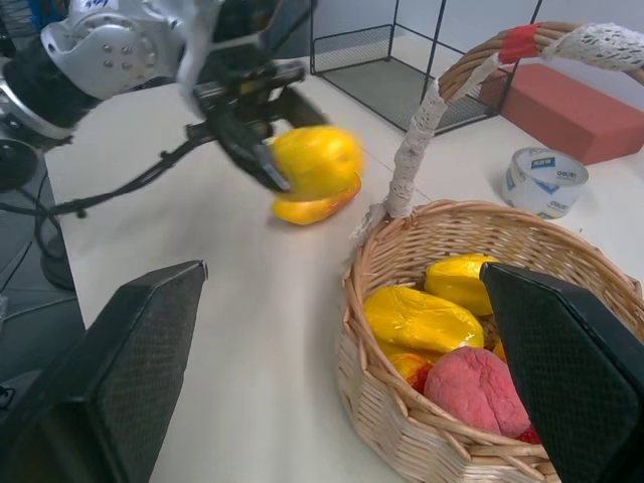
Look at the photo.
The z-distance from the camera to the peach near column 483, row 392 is 21.7 cm.
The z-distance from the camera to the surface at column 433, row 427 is 20.1 cm.
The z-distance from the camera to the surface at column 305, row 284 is 37.4 cm.
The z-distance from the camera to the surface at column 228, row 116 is 23.0 cm.
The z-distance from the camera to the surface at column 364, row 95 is 67.8 cm.
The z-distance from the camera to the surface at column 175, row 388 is 8.0 cm.
